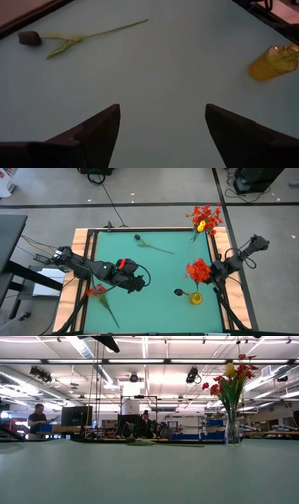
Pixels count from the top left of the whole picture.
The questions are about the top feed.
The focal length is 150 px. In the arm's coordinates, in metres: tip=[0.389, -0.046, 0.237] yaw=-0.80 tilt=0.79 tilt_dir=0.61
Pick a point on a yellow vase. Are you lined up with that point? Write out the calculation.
Yellow vase: pixel (274, 63)
Spot straight below the gripper: (136, 140)
Offset right in the picture: about 0.305 m
Offset up in the picture: about 0.166 m
Picture right, in the arm's axes = (cos(yaw), sin(yaw)) = (cos(-0.80), sin(-0.80)) = (0.697, -0.717)
Picture up, in the arm's axes = (-sin(yaw), cos(yaw)) = (0.717, 0.697)
Move = offset right * picture right + offset up * picture up = 0.305 * (0.697, -0.717) + 0.166 * (0.717, 0.697) = (0.332, -0.103) m
Goal = tip + move = (0.389, -0.046) + (0.332, -0.103) = (0.721, -0.149) m
Distance to move = sqrt(0.332^2 + (-0.103)^2) = 0.348 m
Lined up (within 0.02 m)? 0.348 >= 0.02, so no
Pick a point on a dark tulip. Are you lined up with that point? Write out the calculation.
Dark tulip: pixel (30, 38)
Spot straight below the gripper: (136, 140)
Offset right in the picture: about -0.264 m
Offset up in the picture: about 0.220 m
Picture right, in the arm's axes = (cos(yaw), sin(yaw)) = (cos(-0.80), sin(-0.80)) = (0.697, -0.717)
Picture up, in the arm's axes = (-sin(yaw), cos(yaw)) = (0.717, 0.697)
Move = offset right * picture right + offset up * picture up = -0.264 * (0.697, -0.717) + 0.220 * (0.717, 0.697) = (-0.026, 0.343) m
Goal = tip + move = (0.389, -0.046) + (-0.026, 0.343) = (0.363, 0.297) m
Distance to move = sqrt((-0.026)^2 + 0.343^2) = 0.344 m
Lined up (within 0.02 m)? 0.344 >= 0.02, so no
